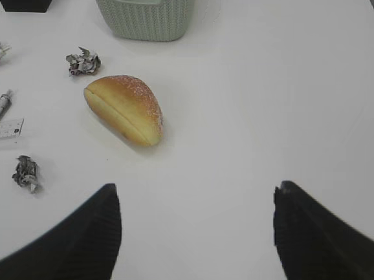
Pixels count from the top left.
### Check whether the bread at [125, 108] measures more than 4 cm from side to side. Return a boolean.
true

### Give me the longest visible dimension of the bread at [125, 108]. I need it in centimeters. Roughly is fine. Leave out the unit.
10

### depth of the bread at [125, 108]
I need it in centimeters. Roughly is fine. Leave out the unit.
36

